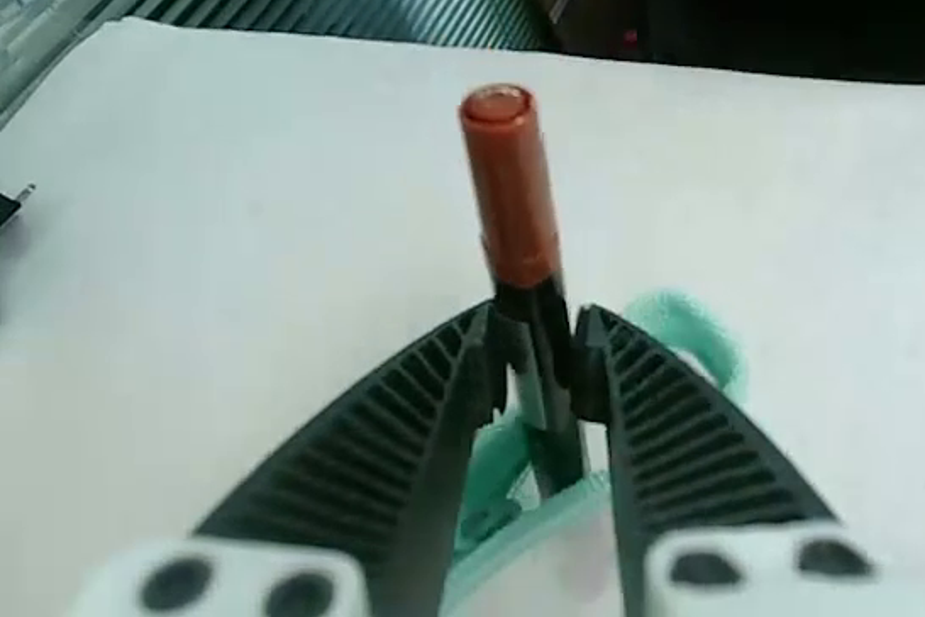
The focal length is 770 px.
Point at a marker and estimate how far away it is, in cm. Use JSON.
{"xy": [498, 116], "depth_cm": 12.2}
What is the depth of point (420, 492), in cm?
9.2
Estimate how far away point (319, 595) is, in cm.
7.2
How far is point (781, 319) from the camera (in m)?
0.367
